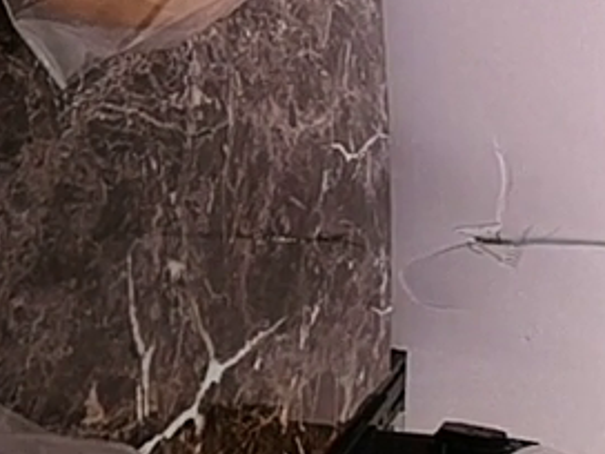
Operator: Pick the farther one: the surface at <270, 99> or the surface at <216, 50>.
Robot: The surface at <270, 99>.
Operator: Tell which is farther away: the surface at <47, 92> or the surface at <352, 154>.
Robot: The surface at <352, 154>.
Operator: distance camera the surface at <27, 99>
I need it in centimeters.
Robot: Approximately 23.0cm.
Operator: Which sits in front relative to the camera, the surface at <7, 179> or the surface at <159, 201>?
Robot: The surface at <7, 179>.
